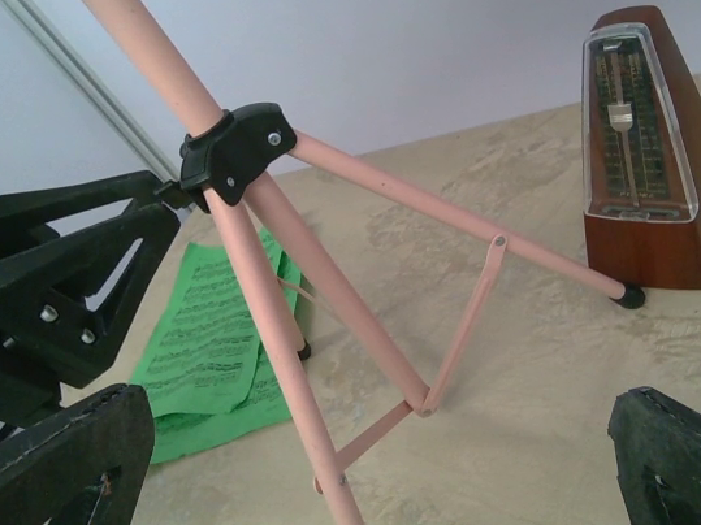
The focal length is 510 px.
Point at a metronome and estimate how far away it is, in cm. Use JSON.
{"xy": [644, 151], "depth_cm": 34.5}
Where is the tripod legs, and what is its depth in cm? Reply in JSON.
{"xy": [380, 342], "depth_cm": 31.6}
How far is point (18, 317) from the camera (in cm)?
19.5
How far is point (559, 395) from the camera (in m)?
0.37
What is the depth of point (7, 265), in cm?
19.5
